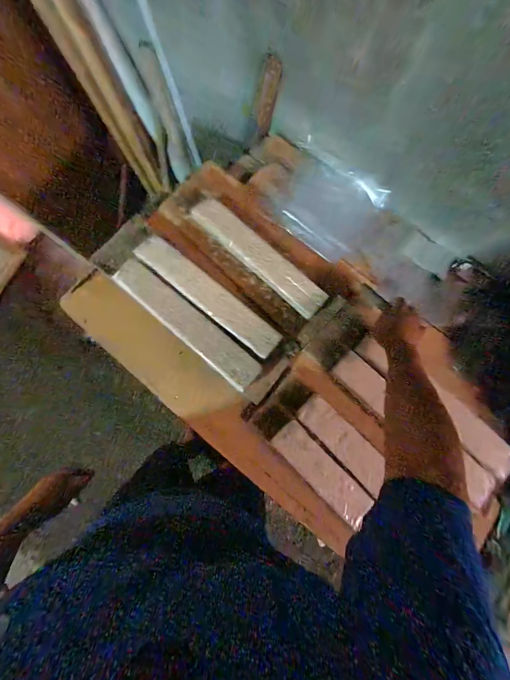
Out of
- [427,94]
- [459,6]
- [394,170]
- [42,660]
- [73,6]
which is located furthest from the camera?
[73,6]

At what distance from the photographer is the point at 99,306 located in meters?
0.638

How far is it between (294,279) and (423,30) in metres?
0.526

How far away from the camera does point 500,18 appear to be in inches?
18.21

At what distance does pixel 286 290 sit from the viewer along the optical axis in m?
0.632

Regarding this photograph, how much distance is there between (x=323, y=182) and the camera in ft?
2.388

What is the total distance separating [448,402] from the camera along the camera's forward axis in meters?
0.648

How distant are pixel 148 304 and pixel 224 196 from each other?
0.370m

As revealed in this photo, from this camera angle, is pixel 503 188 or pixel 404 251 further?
pixel 404 251

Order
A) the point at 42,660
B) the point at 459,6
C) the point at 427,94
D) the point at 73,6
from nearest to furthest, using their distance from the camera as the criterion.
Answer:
the point at 42,660 < the point at 459,6 < the point at 427,94 < the point at 73,6

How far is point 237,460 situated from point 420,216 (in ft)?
2.324

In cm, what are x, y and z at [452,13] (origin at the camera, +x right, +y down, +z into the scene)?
(35.6, -58.7, 49.7)

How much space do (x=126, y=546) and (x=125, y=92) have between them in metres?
1.387

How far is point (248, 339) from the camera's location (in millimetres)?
578

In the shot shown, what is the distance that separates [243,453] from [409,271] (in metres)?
0.602

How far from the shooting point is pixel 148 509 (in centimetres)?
50.3

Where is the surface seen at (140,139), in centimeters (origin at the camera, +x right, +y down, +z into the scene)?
(-47.4, -82.5, 113.8)

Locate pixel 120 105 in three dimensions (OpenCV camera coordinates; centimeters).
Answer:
(-50.7, -88.7, 104.6)

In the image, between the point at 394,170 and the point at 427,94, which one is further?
the point at 394,170

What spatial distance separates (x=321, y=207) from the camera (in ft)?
2.482

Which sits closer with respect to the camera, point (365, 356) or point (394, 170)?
point (365, 356)

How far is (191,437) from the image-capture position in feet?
1.914

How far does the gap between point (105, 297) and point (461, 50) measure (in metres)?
0.863
